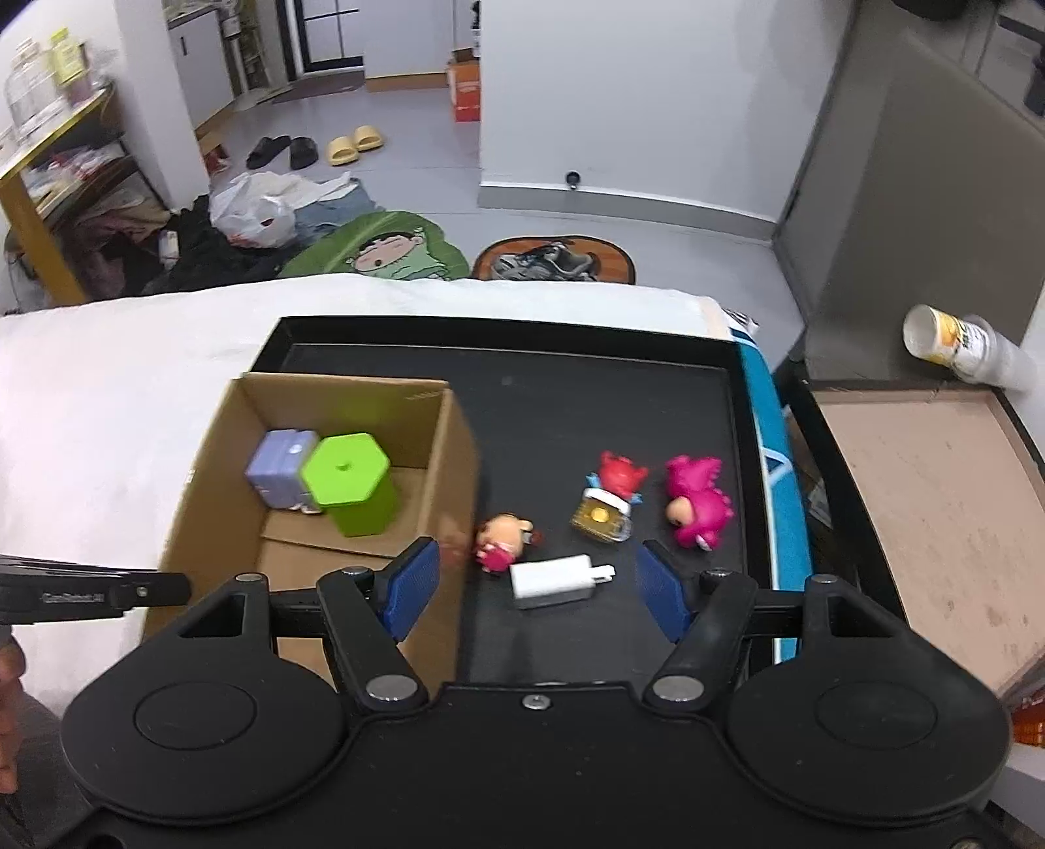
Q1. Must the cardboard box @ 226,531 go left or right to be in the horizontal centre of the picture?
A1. right

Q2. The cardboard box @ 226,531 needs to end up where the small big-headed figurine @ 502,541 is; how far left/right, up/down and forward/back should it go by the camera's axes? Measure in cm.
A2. right 18.8 centimetres; down 0.0 centimetres; forward 2.1 centimetres

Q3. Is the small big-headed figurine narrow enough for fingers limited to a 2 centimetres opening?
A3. no

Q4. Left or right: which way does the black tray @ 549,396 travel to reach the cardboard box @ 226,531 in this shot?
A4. left

